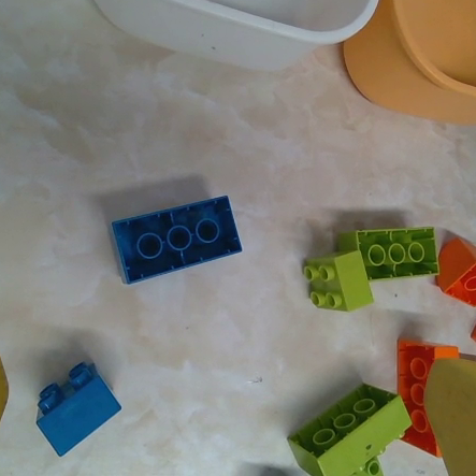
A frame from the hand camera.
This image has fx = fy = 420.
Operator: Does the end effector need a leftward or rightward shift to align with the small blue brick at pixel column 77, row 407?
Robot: Going by the photo, left.
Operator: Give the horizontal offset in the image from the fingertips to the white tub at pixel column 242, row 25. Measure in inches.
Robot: Probably 0.5 inches right.
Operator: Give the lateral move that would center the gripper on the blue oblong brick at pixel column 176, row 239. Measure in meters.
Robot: 0.021 meters left or so.
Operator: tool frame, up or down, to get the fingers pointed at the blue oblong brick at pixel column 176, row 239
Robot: The gripper should go down.
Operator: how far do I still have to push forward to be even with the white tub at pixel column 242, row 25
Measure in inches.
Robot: The white tub at pixel column 242, row 25: 5.9 inches.
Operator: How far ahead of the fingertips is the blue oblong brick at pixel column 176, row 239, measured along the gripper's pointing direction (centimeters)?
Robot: The blue oblong brick at pixel column 176, row 239: 12.6 centimeters.
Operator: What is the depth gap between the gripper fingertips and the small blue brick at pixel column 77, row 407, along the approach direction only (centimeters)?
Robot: 5.9 centimeters ahead.
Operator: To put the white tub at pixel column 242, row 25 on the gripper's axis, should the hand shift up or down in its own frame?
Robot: It's up.
